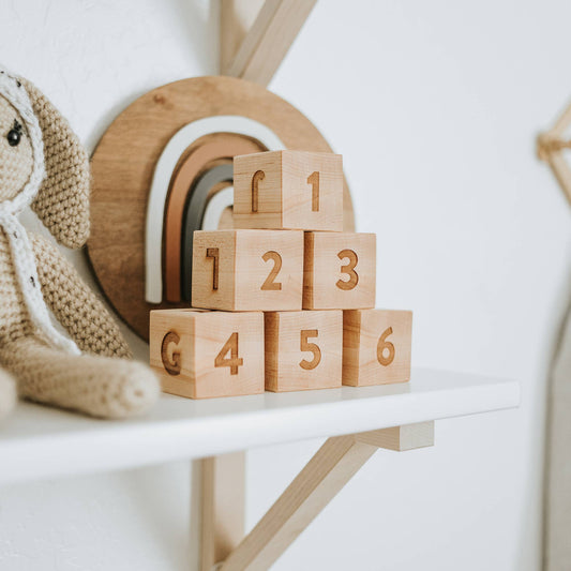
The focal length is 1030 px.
Ignore everything else; how wide is the wooden object on wall seen at <139, 163> (centimeters)? Reply in plain English. Answer: The wooden object on wall seen at <139, 163> is approximately 15.4 cm in width.
Is the wooden object on wall seen at <139, 163> nearer to the camera than the maple wood block seen at <208, 352>, or the other way round? Reply in plain English. Answer: Checking the maple wood block seen at <208, 352> against the wooden object on wall seen at <139, 163>, the one with less depth is the maple wood block.
Width of the top wooden block seen at <288, 191> please. (Unit: centimeters) Reply in plain English. Answer: The breadth of the top wooden block seen at <288, 191> is about 4.0 cm.
What's the distance to the top wooden block seen at <288, 191> from the camera position (centimeters)? Reply in plain English. Answer: The range from the camera to the top wooden block seen at <288, 191> is 52.7 cm.
Q: distance between the wooden object on wall seen at <139, 163> and the maple wood block seen at <208, 352> (centimeters)? Reply in plain English. Answer: The direct distance between the wooden object on wall seen at <139, 163> and the maple wood block seen at <208, 352> works out to 15.7 cm.
How much jaw opening does the maple wood block seen at <208, 352> require (centimeters)? Reply in plain English. Answer: The true width of the maple wood block seen at <208, 352> is 4.3 cm.
